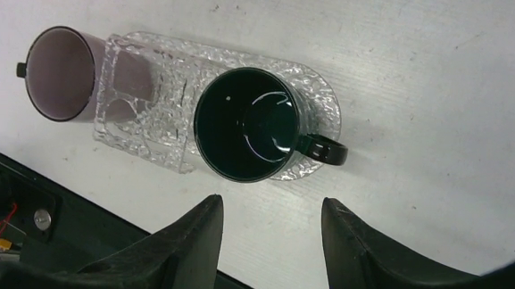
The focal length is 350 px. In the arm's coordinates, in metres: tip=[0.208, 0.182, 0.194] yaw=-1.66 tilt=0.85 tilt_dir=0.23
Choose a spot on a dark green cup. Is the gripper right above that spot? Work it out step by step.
Dark green cup: pixel (256, 125)
Spot straight below the gripper: (343, 166)
Gap right in the picture ≈ -0.085 m
Gap up in the picture ≈ 0.039 m
Picture right, in the arm's axes = (cos(yaw), sin(yaw)) = (cos(-1.66), sin(-1.66)) = (-0.089, -0.996)
Picture up, in the arm's axes = (-sin(yaw), cos(yaw)) = (0.996, -0.089)
Move = gap right · picture right + gap up · picture up = -0.085 · (-0.089, -0.996) + 0.039 · (0.996, -0.089) = (0.046, 0.081) m
New position = tip + move = (0.208, 0.182) + (0.046, 0.081) = (0.254, 0.263) m
Distance to move = √(0.046² + 0.081²) = 0.093 m
Lined up (within 0.02 m)? 0.093 ≥ 0.02, so no
